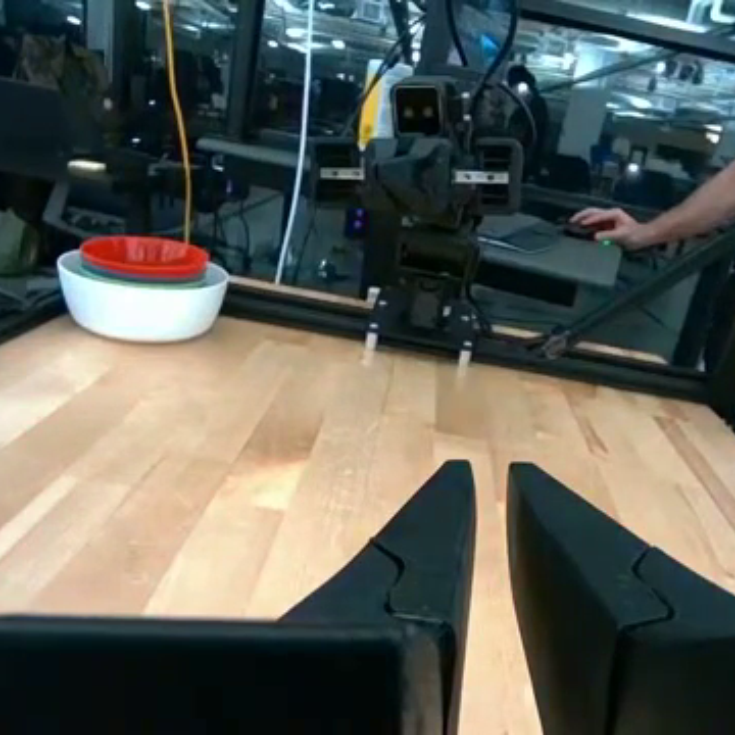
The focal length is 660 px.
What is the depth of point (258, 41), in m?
1.212
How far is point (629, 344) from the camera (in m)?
0.872
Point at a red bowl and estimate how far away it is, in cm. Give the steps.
Location: (143, 256)
Edges: (82, 252), (206, 261)
Apparent span = √((206 − 82)² + (261 − 252)²) = 124 px
True span ≈ 11.7 cm
Depth = focal length × true span / apparent span = 660 × 11.7 / 124 = 62.3 cm
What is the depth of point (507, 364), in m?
0.776
